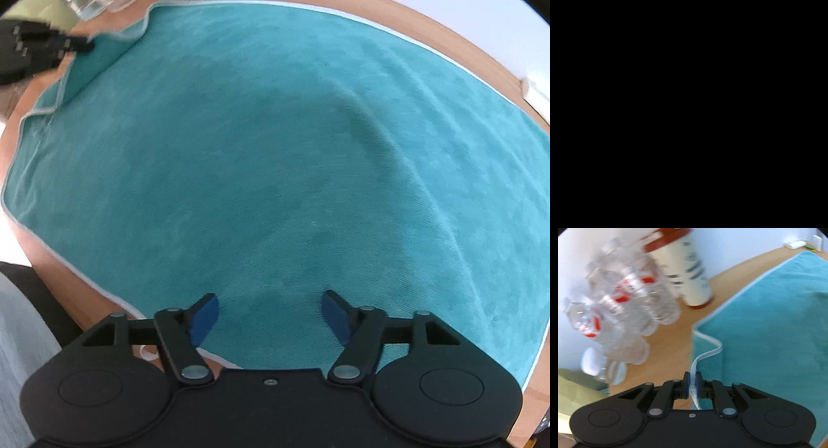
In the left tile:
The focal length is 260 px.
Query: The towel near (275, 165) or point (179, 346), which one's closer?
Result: Point (179, 346)
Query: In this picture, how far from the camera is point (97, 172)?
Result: About 18.2 cm
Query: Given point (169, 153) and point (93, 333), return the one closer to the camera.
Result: Point (93, 333)
